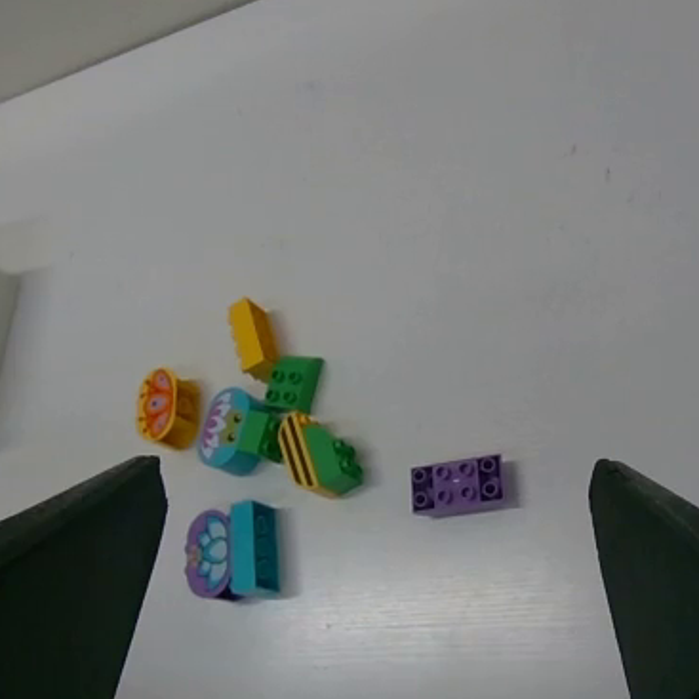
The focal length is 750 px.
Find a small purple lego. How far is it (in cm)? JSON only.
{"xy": [465, 486], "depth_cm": 48.1}
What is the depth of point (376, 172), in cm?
63.3
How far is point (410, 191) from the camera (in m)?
0.61
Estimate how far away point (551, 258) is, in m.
0.54
